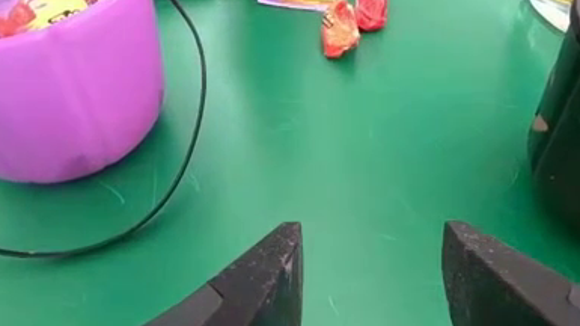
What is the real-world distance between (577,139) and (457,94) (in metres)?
0.154

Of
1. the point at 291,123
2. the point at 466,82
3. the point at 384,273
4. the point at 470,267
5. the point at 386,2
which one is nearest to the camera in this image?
the point at 470,267

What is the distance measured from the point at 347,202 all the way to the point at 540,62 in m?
0.255

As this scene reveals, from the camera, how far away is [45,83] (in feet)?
0.883

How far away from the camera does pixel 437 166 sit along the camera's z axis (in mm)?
366

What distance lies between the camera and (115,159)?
1.135 feet

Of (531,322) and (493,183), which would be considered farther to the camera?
(493,183)

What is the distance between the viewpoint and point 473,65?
17.53 inches

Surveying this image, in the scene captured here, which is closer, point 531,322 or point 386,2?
point 531,322

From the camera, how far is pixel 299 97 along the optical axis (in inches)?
16.41

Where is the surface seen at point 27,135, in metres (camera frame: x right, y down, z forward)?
(-0.151, -0.016, 0.292)

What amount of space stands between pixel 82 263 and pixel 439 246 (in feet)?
0.757

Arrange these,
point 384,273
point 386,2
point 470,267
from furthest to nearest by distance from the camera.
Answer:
point 386,2
point 384,273
point 470,267

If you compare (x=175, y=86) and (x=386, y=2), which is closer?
(x=175, y=86)

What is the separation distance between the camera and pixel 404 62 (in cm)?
44.8

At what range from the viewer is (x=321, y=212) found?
34.0cm

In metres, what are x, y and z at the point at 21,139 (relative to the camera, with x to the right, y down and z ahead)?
(-0.155, -0.014, 0.295)

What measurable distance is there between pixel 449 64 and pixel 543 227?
18.2 cm

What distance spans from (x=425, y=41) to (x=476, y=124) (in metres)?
0.116

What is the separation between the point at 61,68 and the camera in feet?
0.876

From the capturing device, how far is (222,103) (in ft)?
1.355

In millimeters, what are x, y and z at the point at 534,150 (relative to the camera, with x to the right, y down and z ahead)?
(171, -9, 330)

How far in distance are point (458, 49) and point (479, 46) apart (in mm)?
23
